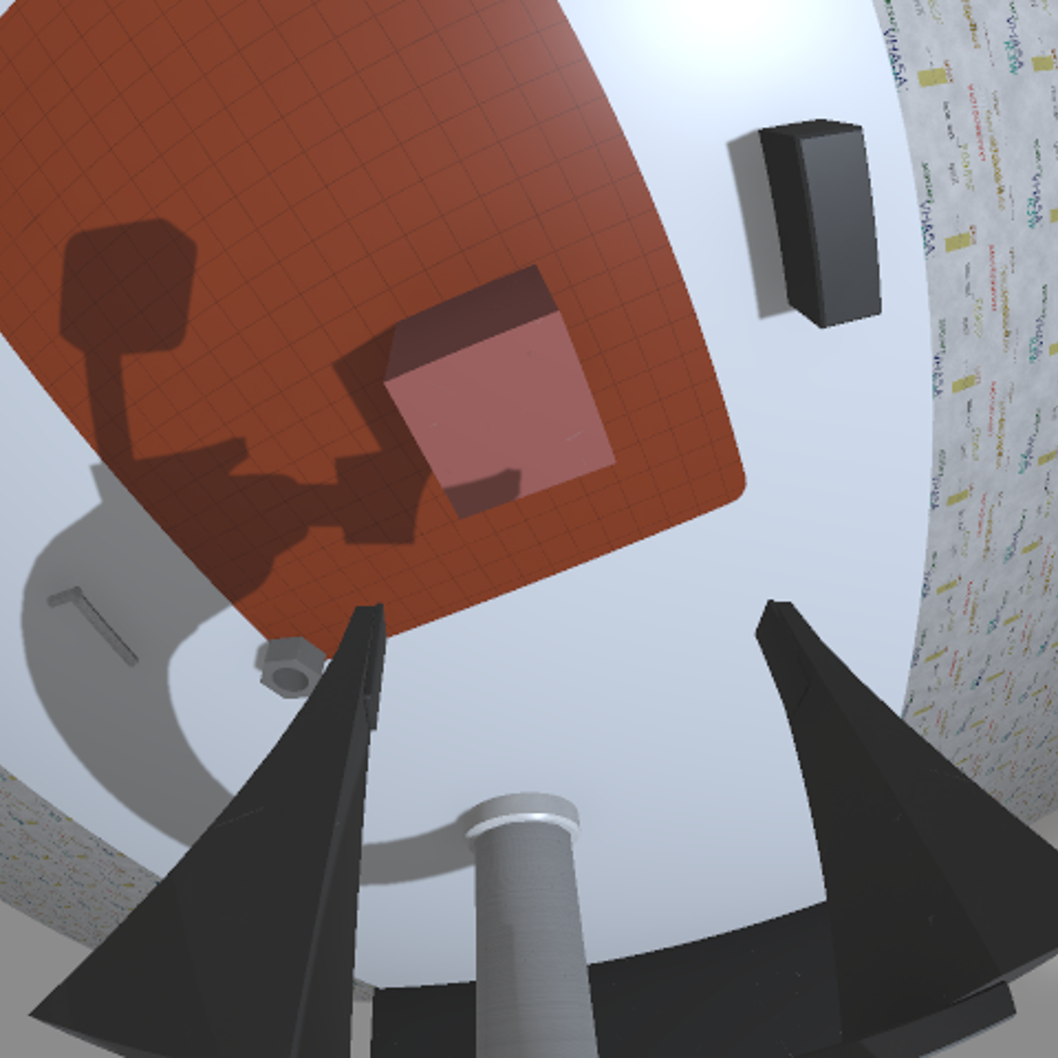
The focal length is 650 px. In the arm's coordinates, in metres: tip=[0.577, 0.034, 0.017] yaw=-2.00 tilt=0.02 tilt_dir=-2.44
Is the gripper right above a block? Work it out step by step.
Block: at (497, 393)
Going straight down, the gripper lands at: (531, 397)
Error right in the image ≈ -0.012 m
Error up in the image ≈ 0.001 m
Image right, in the arm's axes = (cos(yaw), sin(yaw)) = (cos(-2.00), sin(-2.00)) = (-0.416, -0.909)
Image up, in the arm's axes = (-sin(yaw), cos(yaw)) = (0.909, -0.416)
Move = error right × image right + error up × image up = -0.012 × (-0.416, -0.909) + 0.001 × (0.909, -0.416) = (0.006, 0.010) m
Target = tip + move = (0.577, 0.034) + (0.006, 0.010) = (0.583, 0.044) m
Distance to move = √(0.006² + 0.010²) = 0.012 m
Lined up (within 0.02 m)? 0.012 < 0.02, so yes
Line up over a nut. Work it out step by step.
Nut: at (298, 657)
Going straight down, the gripper lands at: (531, 397)
Error right in the image ≈ -0.106 m
Error up in the image ≈ -0.167 m
Image right, in the arm's axes = (cos(yaw), sin(yaw)) = (cos(-2.00), sin(-2.00)) = (-0.416, -0.909)
Image up, in the arm's axes = (-sin(yaw), cos(yaw)) = (0.909, -0.416)
Move = error right × image right + error up × image up = -0.106 × (-0.416, -0.909) + (-0.167) × (0.909, -0.416) = (-0.108, 0.166) m
Target = tip + move = (0.577, 0.034) + (-0.108, 0.166) = (0.469, 0.200) m
Distance to move = √((-0.108)² + 0.166²) = 0.198 m
Lined up to begin with (within 0.02 m)? 0.198 ≥ 0.02, so no
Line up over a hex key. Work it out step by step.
Hex key: at (95, 622)
Going straight down, the gripper lands at: (531, 397)
Error right in the image ≈ -0.229 m
Error up in the image ≈ -0.155 m
Image right, in the arm's axes = (cos(yaw), sin(yaw)) = (cos(-2.00), sin(-2.00)) = (-0.416, -0.909)
Image up, in the arm's axes = (-sin(yaw), cos(yaw)) = (0.909, -0.416)
Move = error right × image right + error up × image up = -0.229 × (-0.416, -0.909) + (-0.155) × (0.909, -0.416) = (-0.046, 0.273) m
Target = tip + move = (0.577, 0.034) + (-0.046, 0.273) = (0.531, 0.307) m
Distance to move = √((-0.046)² + 0.273²) = 0.277 m
Lined up to begin with (within 0.02 m)? 0.277 ≥ 0.02, so no
